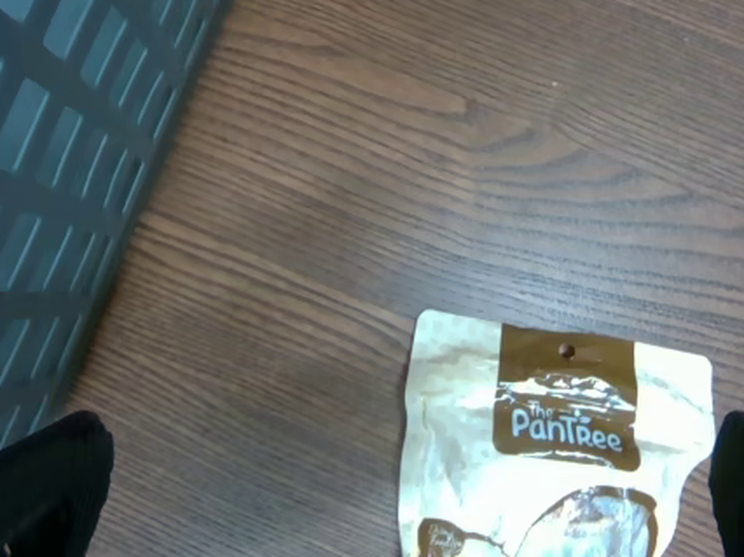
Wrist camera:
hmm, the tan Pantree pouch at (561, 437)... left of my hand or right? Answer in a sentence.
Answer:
With respect to the fingers, the tan Pantree pouch at (561, 437) is located on the right.
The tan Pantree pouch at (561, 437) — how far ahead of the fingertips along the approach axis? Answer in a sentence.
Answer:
Ignoring sideways offset, the tan Pantree pouch at (561, 437) is ahead of the fingertips along the gripper's axis by 13.5 cm.
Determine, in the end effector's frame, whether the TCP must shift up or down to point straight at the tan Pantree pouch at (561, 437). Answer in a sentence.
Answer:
In the gripper's frame, the vertical direction toward the tan Pantree pouch at (561, 437) is down.
